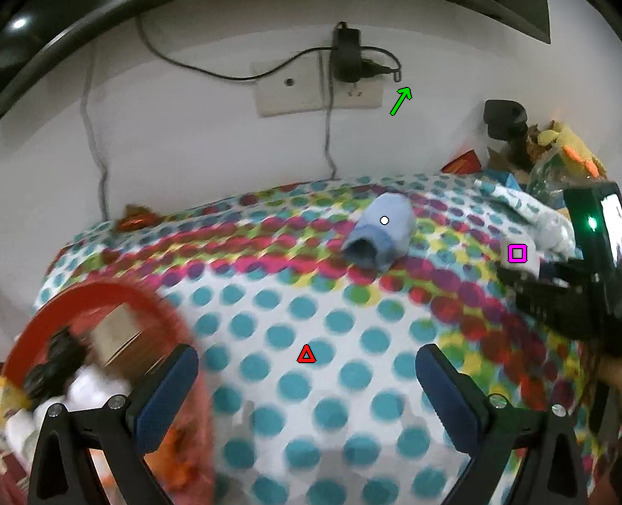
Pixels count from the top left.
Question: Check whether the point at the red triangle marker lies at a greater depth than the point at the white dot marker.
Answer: Nope.

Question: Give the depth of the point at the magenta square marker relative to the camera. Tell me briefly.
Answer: 201 mm from the camera.

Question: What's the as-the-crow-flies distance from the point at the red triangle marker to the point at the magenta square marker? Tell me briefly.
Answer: Estimated: 228 mm.

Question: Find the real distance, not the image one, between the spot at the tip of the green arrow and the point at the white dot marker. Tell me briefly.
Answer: Close to 233 mm.

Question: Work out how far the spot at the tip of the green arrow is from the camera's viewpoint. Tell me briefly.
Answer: I'd say 309 mm.

